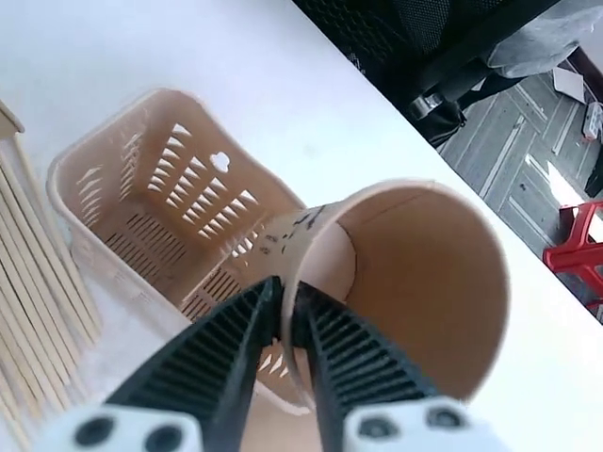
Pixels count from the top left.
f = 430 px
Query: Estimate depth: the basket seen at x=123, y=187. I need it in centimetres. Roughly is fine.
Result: 28 cm
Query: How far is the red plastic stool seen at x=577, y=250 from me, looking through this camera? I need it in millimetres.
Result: 1391 mm
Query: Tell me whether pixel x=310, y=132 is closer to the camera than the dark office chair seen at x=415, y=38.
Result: yep
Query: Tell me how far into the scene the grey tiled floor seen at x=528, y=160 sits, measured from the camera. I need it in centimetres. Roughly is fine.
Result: 164 cm
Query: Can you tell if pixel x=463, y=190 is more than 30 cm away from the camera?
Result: yep
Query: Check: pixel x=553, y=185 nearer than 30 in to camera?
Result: nope
